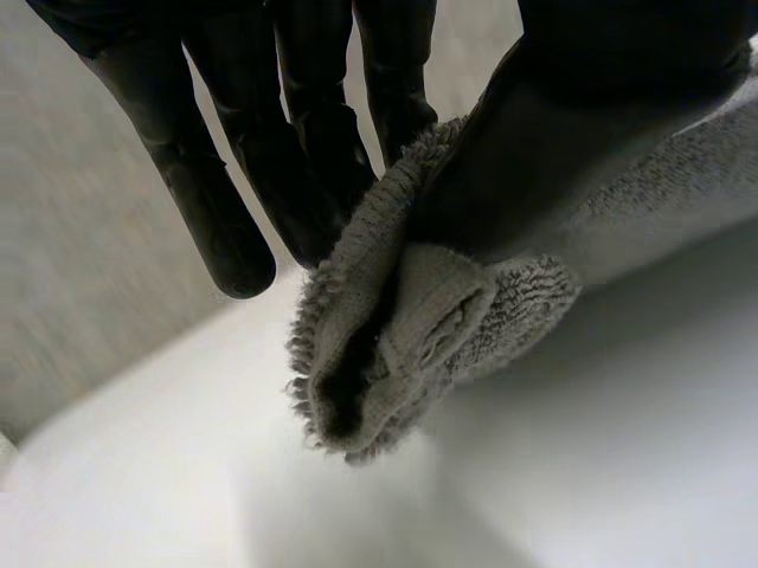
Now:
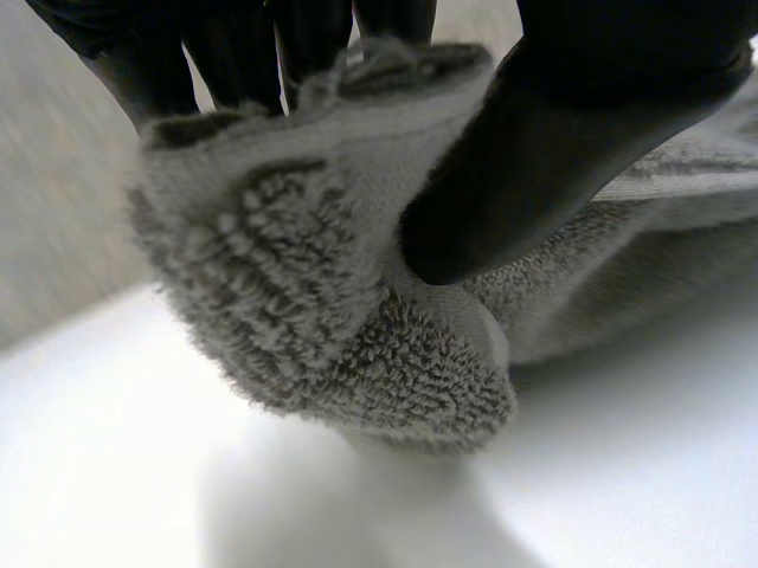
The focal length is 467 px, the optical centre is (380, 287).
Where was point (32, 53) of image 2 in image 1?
[107, 105]
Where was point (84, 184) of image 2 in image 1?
[157, 223]
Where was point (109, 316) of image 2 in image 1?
[189, 351]
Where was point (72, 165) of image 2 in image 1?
[146, 206]
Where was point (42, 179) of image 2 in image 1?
[119, 222]
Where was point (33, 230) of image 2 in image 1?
[113, 271]
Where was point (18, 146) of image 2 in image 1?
[97, 193]
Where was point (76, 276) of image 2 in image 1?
[154, 313]
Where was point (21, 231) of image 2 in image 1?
[103, 273]
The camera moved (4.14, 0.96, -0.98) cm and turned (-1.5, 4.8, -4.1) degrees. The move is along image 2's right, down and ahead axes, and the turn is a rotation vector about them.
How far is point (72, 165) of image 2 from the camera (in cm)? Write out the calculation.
Same point in image 1: (146, 206)
Lens distortion: small
Corrected for the turn = (146, 206) rotated by (1.5, -4.8, 4.1) degrees = (101, 170)
Shift in x = 101 − 72 = 29 px
Pixels from centre = 101 − 380 = -279 px
Depth = (focal length × move right − pixels from centre × move ahead) / shift = (467 × 4.14 − (-279) × (-0.98)) / 29 = (1933.38 − 273.42) / 29 = 1659.96 / 29 = 57.2 cm
